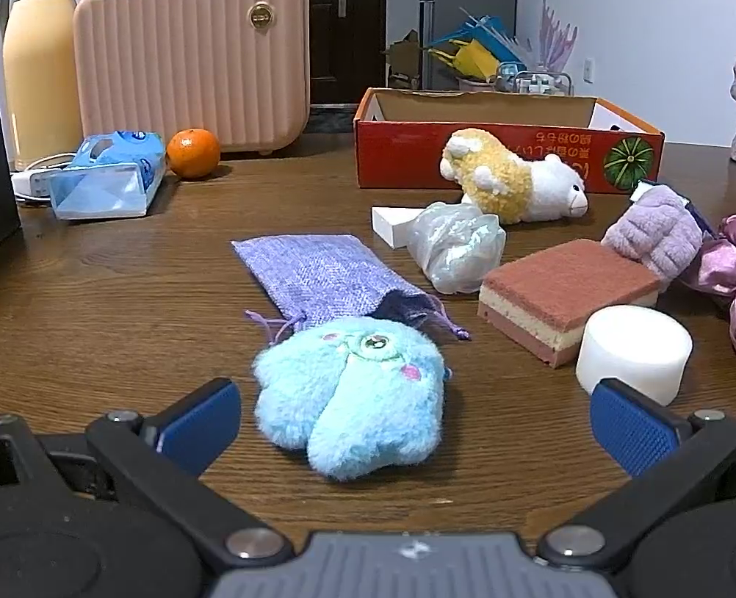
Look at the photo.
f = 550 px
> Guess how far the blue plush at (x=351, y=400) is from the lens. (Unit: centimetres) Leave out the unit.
22.9
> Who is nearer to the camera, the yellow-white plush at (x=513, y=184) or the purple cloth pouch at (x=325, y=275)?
purple cloth pouch
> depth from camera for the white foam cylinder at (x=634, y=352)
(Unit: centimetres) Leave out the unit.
24.6
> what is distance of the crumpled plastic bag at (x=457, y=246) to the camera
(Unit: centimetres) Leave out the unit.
34.6
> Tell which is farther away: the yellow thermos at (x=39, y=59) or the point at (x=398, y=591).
yellow thermos at (x=39, y=59)
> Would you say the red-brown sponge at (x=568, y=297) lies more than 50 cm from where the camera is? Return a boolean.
False
